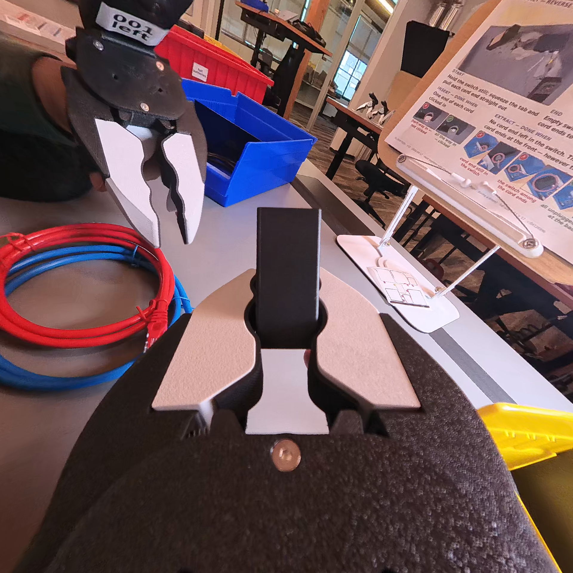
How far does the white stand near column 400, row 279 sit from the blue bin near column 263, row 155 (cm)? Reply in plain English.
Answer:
30.0 cm
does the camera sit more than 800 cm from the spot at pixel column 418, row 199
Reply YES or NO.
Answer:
NO
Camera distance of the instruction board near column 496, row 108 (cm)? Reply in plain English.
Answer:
The camera is 29.7 cm from the instruction board near column 496, row 108.
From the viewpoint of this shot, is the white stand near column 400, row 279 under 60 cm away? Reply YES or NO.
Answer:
YES
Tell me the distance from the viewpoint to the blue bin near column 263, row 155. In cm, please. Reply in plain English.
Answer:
The depth is 36.5 cm.
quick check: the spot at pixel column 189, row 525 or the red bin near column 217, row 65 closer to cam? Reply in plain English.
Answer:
That would be the spot at pixel column 189, row 525.
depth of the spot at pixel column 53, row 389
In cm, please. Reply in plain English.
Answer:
Approximately 14.4 cm.
